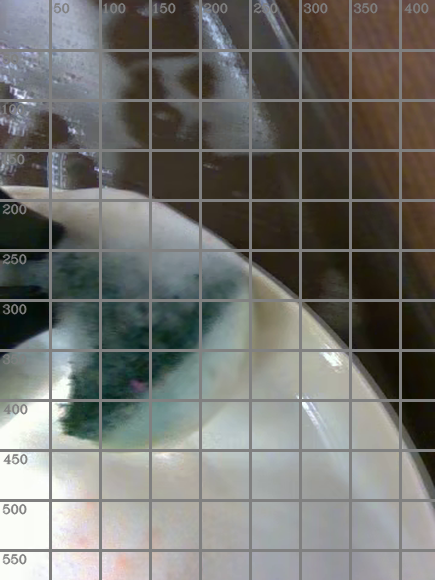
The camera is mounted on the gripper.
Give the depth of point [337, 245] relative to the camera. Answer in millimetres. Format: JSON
{"answer_mm": 97}

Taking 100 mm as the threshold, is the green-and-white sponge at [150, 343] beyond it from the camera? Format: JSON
{"answer": false}

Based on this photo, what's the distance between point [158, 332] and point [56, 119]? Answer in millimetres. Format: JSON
{"answer_mm": 67}

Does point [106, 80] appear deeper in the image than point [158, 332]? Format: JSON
{"answer": true}

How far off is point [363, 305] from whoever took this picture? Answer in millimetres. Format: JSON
{"answer_mm": 96}

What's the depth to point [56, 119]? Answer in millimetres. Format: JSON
{"answer_mm": 103}

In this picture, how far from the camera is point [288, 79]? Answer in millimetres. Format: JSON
{"answer_mm": 99}

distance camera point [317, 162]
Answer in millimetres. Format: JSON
{"answer_mm": 98}

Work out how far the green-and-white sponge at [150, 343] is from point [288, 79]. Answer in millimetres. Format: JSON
{"answer_mm": 75}

